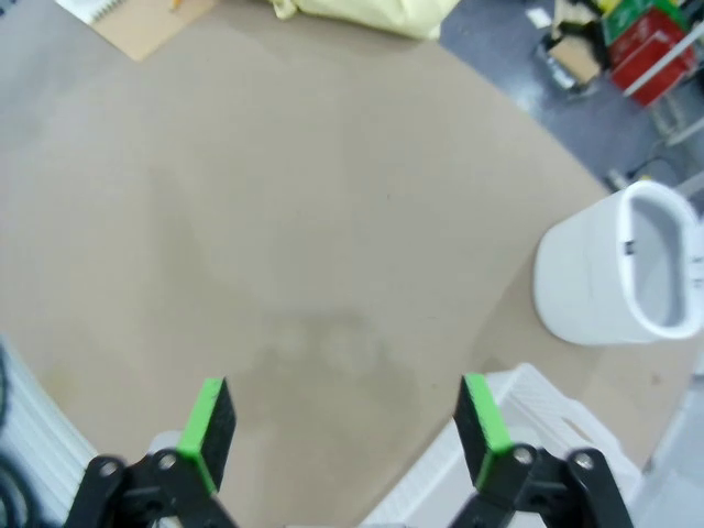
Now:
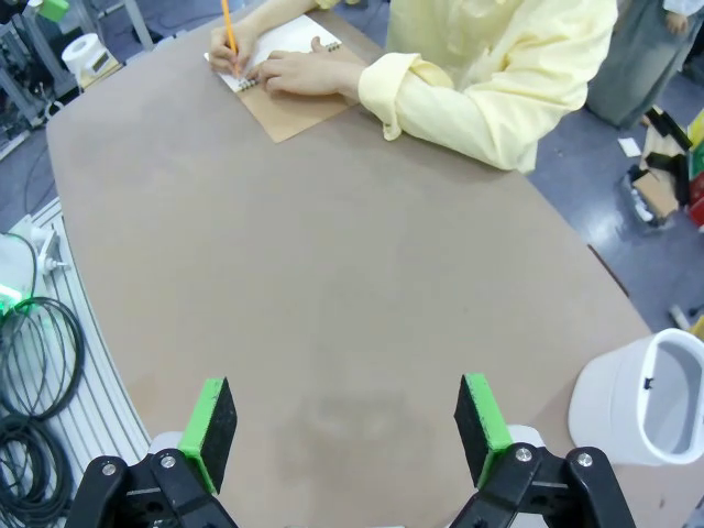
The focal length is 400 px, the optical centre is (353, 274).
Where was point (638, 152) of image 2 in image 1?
[548, 22]
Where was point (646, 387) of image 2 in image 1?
[627, 253]
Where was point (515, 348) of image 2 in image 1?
[458, 229]
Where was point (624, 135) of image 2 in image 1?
[531, 7]
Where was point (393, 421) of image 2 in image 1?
[334, 344]
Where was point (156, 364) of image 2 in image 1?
[61, 347]
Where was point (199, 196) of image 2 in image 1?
[66, 144]
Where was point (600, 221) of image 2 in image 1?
[518, 93]
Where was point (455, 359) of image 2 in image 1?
[391, 254]
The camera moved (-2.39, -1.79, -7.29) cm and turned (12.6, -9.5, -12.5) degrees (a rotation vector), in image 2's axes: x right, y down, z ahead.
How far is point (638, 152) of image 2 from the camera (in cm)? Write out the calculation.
Same point in image 1: (548, 22)
Lens distortion: too large to triangulate
Estimated depth ≈ 172.4 cm
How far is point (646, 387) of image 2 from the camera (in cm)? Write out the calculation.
Same point in image 1: (627, 253)
Lens distortion: too large to triangulate
Estimated depth ≈ 28.9 cm
